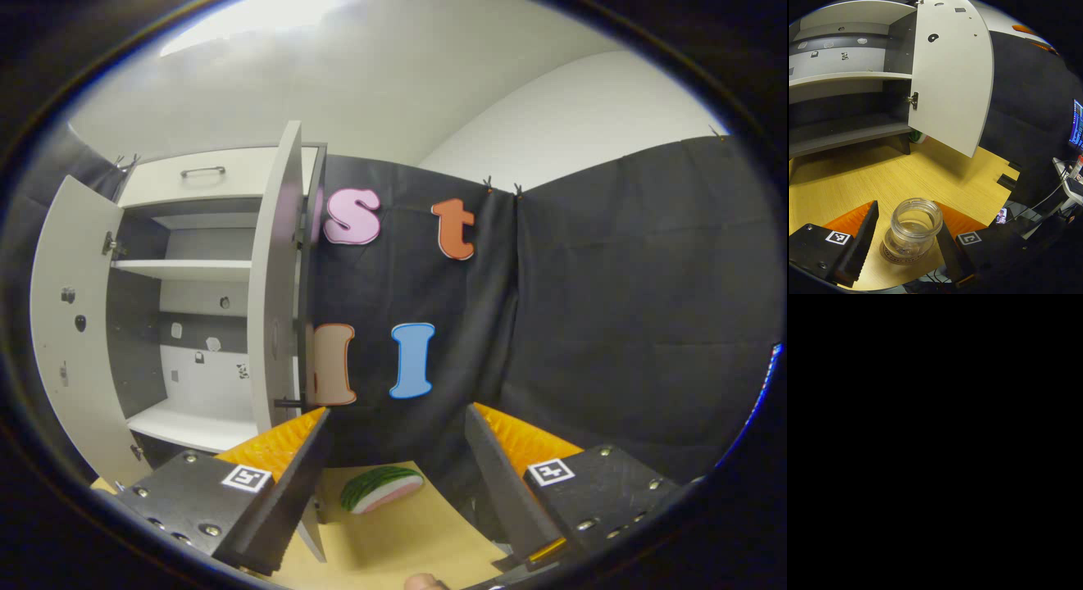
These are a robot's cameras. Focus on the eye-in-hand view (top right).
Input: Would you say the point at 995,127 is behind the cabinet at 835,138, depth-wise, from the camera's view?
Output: Yes.
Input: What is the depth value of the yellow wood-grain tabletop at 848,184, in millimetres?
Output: Approximately 268 mm.
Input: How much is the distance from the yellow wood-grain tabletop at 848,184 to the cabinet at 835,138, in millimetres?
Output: Approximately 140 mm.
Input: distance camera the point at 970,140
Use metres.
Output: Approximately 0.269 m.
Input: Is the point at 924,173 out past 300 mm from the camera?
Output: Yes.
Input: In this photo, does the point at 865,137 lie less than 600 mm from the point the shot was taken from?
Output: Yes.
